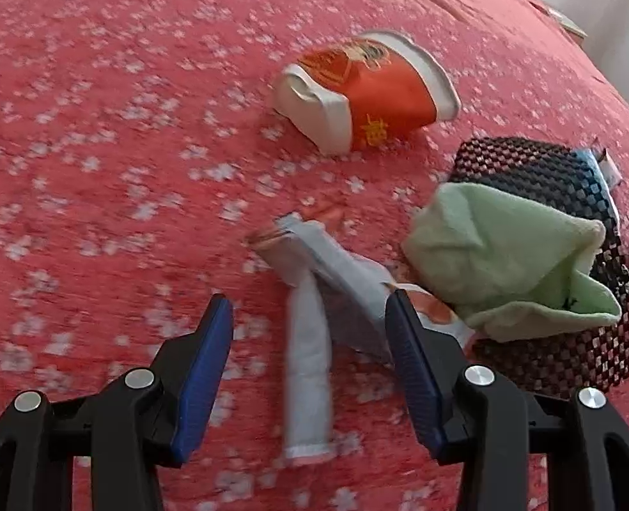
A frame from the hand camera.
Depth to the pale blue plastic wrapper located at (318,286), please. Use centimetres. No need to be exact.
14
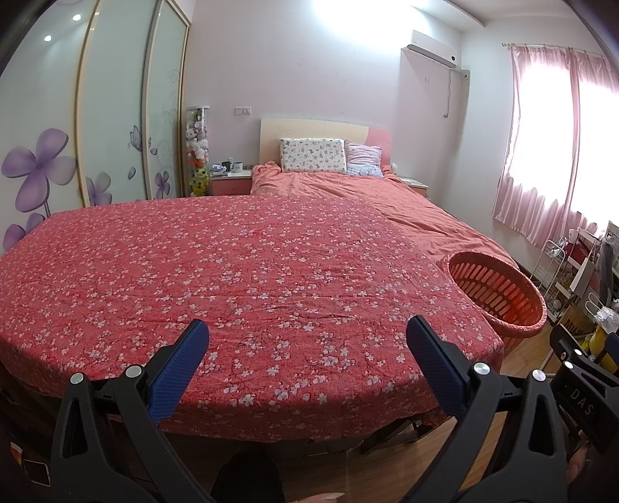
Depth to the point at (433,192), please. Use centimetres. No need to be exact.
303
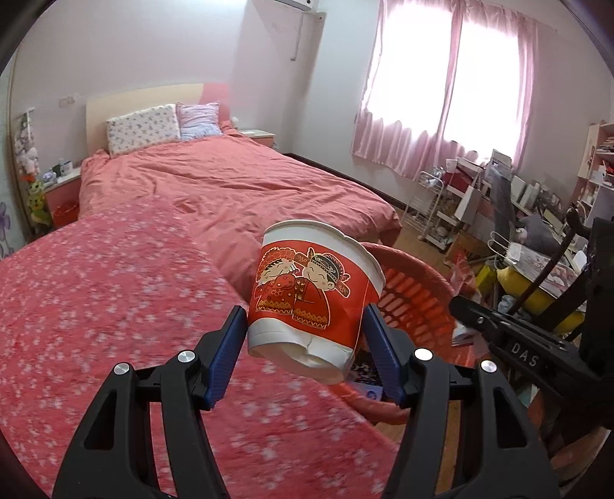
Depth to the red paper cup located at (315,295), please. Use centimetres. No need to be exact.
10
